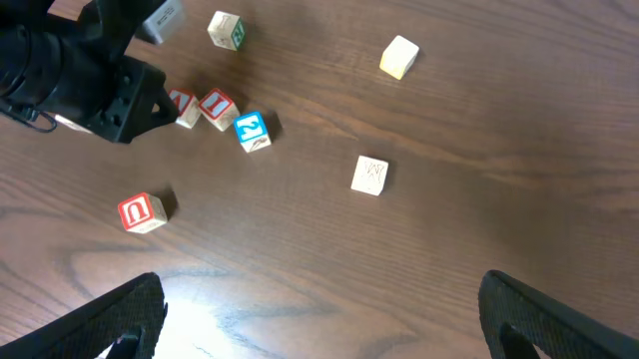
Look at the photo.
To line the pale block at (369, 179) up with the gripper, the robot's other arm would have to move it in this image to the left.
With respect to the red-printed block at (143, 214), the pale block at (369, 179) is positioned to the right in the frame.
